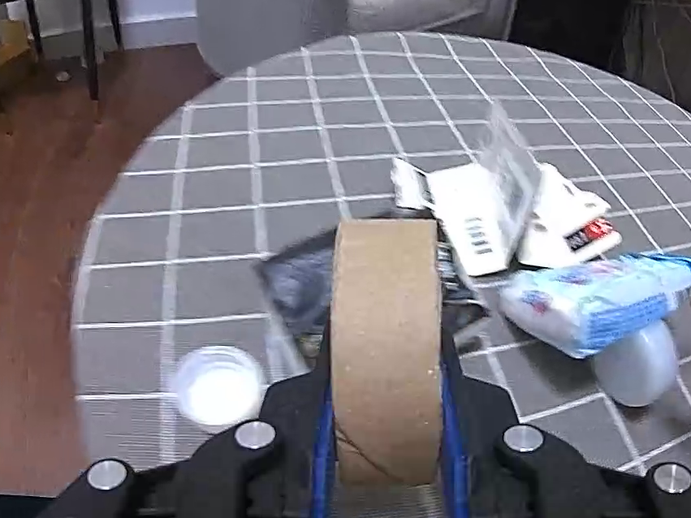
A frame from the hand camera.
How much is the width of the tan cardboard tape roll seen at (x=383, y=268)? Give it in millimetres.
The tan cardboard tape roll seen at (x=383, y=268): about 20 millimetres.

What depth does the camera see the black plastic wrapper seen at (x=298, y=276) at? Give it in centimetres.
Roughly 17.1 centimetres from the viewpoint.

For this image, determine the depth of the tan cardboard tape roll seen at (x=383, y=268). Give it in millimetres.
Looks like 95 millimetres.

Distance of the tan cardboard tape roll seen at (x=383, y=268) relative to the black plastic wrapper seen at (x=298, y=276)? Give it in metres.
It comes to 0.082 metres.

